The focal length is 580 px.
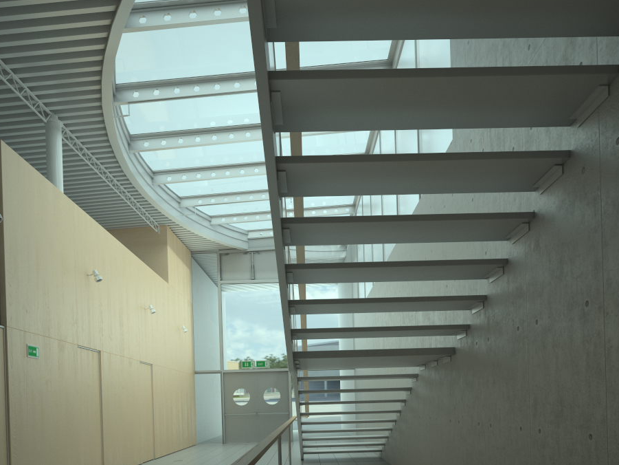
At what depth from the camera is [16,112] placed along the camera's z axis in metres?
9.01

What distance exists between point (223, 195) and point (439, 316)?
9.40m

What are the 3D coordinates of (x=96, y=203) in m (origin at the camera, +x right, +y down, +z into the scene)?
(-4.44, -0.54, 12.97)

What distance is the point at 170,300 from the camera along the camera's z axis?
47.8ft

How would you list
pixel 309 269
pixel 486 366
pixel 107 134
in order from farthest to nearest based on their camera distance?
pixel 107 134 > pixel 486 366 > pixel 309 269

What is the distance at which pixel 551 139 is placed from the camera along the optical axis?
137 inches

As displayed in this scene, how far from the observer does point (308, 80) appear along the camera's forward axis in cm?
280

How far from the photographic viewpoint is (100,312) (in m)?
9.54

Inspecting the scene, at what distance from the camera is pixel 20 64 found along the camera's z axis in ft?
26.0

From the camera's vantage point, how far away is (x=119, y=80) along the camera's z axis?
31.2 ft

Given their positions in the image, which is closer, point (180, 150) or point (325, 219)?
point (325, 219)

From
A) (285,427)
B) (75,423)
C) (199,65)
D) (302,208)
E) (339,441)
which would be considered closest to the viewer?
(302,208)

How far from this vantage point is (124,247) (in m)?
11.2

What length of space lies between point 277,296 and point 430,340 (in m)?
11.3

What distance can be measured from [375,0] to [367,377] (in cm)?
520

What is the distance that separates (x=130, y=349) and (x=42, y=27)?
18.1 ft

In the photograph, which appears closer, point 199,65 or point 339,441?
point 199,65

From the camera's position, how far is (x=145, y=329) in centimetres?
1203

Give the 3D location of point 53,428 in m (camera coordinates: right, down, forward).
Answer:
(-3.33, 2.45, 7.22)

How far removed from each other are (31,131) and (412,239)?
7528mm

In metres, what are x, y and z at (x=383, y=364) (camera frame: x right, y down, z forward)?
(0.82, 1.42, 6.39)

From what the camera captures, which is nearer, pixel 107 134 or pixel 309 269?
pixel 309 269

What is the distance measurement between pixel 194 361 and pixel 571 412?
49.1 ft
